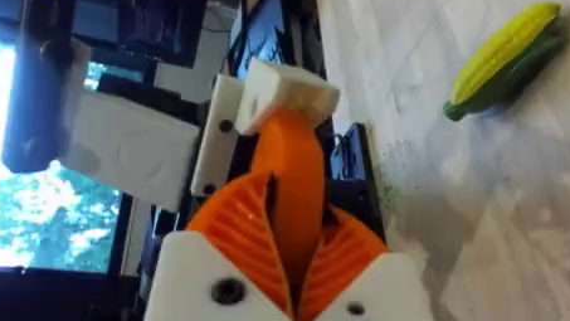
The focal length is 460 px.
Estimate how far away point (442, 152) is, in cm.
36.7
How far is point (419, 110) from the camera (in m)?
0.41
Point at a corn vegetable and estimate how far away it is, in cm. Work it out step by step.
Location: (508, 56)
Edges: (484, 43), (528, 84)
Span in pixels = √((528 − 484)² + (84 − 43)²) = 60 px
Real span ≈ 3.9 cm
Depth = focal length × real span ÷ span in pixels = 460 × 3.9 ÷ 60 = 29.9 cm
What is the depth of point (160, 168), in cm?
28.9
